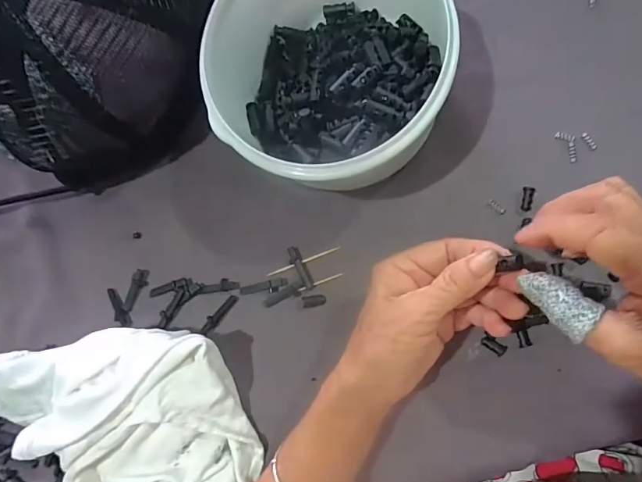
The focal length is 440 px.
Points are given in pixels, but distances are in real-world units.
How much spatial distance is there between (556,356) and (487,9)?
0.294 meters

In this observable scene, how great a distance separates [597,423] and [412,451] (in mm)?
128

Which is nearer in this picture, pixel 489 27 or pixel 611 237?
pixel 611 237

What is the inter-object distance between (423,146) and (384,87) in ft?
0.206

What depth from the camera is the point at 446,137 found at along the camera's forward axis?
330 mm

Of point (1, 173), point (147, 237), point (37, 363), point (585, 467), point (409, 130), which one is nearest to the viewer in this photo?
point (409, 130)

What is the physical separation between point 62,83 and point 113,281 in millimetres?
150

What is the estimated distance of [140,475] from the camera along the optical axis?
1.034 ft

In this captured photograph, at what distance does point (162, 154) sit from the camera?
1.276ft

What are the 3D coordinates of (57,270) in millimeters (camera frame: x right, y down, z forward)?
(-218, 27, 398)

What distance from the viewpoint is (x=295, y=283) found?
34.4 cm

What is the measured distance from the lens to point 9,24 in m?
0.292

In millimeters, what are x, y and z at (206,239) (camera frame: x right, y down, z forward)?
(-90, 0, 373)

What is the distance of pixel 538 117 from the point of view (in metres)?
0.384

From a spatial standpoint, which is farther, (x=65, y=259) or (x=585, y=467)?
(x=65, y=259)

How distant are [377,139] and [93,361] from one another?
245mm

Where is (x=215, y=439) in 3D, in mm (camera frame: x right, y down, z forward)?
(-77, 148, 329)

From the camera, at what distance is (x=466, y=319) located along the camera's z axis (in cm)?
28.6

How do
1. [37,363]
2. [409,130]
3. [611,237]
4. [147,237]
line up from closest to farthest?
1. [611,237]
2. [409,130]
3. [37,363]
4. [147,237]

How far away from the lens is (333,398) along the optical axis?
263 millimetres

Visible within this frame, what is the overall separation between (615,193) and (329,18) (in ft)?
0.822

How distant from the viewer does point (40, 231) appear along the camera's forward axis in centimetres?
40.8

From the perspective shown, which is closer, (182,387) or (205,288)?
(182,387)
